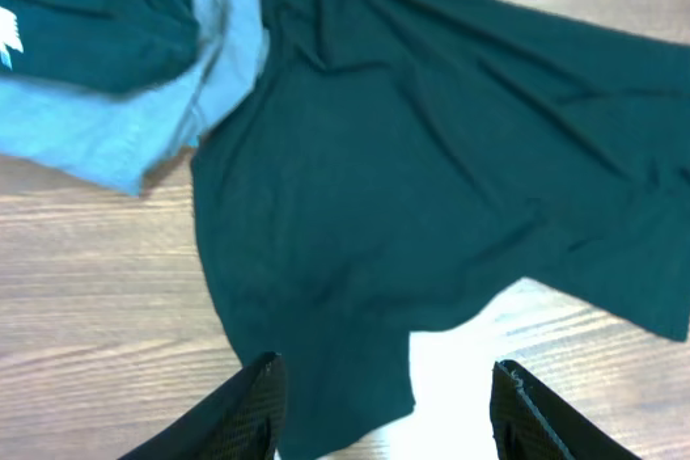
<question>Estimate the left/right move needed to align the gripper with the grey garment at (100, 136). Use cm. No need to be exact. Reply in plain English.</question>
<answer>25cm left, more or less.</answer>
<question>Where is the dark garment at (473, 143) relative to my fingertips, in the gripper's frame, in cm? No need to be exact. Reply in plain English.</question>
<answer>Go 9cm right, 6cm down and 40cm forward.</answer>
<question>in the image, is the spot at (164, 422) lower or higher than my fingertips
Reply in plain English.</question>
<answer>The spot at (164, 422) is lower in the image.</answer>
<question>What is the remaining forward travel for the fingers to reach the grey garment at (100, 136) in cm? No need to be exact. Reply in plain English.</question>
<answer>Close to 29cm.</answer>
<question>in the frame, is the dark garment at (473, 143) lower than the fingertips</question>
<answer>No.</answer>
